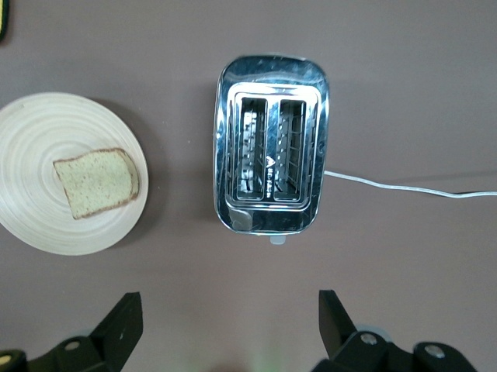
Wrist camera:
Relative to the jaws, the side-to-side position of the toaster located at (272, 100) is 4.2 cm right.
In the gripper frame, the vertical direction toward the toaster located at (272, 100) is up.
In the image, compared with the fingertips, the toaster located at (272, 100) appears higher.
